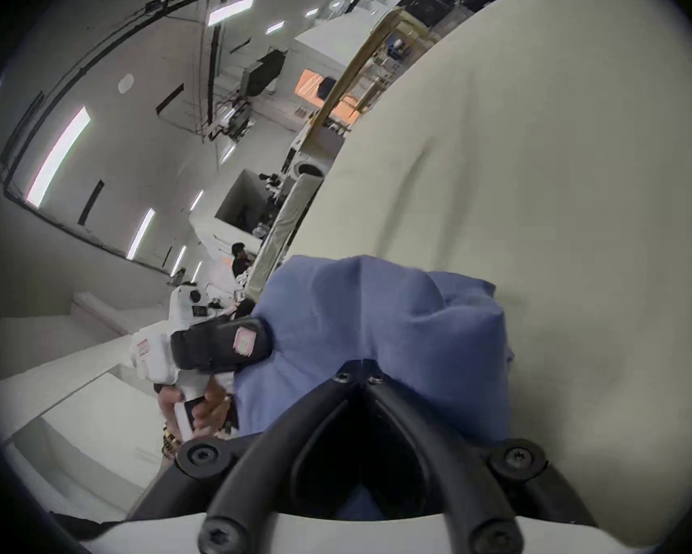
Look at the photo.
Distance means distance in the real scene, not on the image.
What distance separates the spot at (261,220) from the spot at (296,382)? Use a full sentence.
Taking depth into account, the spot at (261,220) and the spot at (296,382) are 739.6cm apart.
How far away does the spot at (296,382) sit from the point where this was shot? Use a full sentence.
The camera sees the spot at (296,382) at a depth of 11.9cm.
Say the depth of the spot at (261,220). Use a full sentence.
The z-distance from the camera to the spot at (261,220) is 678.0cm.
